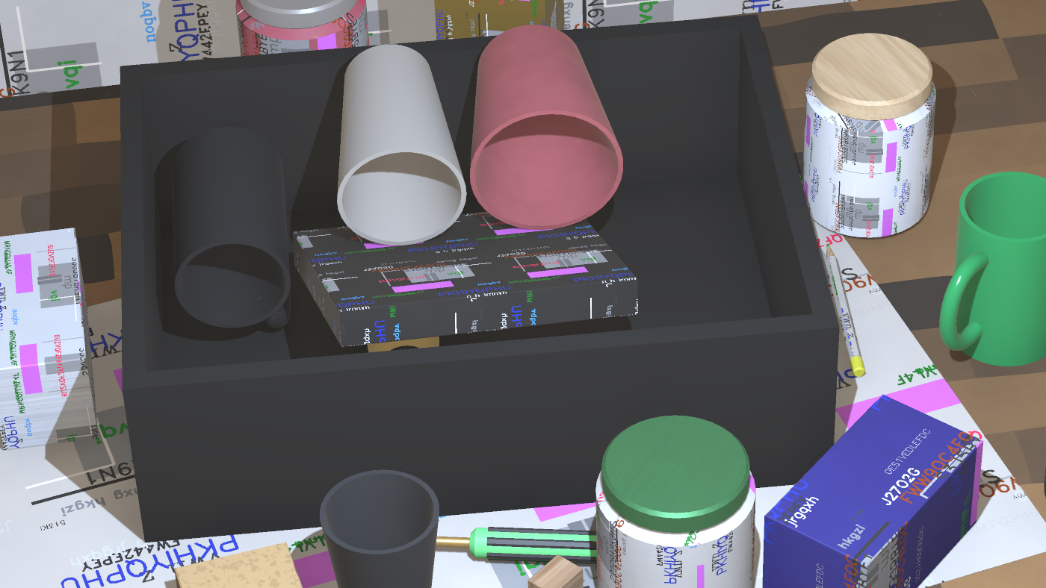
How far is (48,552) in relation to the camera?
1.86 meters

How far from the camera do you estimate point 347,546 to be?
1737mm

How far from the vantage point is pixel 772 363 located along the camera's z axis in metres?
1.82

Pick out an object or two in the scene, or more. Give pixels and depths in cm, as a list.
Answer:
- mug (999, 271): 190.7 cm
- screwdriver (527, 544): 182.7 cm

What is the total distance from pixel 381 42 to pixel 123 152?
1.669 ft

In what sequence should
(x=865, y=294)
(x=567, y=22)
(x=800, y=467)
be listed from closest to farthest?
(x=800, y=467), (x=865, y=294), (x=567, y=22)

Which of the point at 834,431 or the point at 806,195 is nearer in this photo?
the point at 834,431

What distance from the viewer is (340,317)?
1825 mm

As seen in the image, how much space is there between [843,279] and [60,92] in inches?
21.90

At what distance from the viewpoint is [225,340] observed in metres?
1.99

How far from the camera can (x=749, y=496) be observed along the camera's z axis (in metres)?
1.75

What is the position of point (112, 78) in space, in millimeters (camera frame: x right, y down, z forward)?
(-306, -161, 2405)

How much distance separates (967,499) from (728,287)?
0.25 meters

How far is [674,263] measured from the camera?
2030mm

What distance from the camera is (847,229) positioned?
203.8 centimetres

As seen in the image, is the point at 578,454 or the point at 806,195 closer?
the point at 578,454

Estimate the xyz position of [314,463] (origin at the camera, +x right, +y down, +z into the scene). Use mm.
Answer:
(-118, 96, 1832)

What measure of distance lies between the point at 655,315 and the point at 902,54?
224 millimetres
